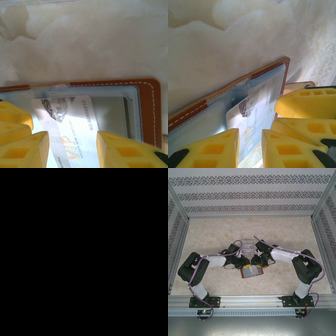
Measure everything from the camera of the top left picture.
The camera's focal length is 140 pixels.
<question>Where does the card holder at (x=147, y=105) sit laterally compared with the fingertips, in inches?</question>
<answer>About 1.8 inches to the right.</answer>
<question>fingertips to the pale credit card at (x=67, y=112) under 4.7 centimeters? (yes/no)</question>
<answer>yes</answer>
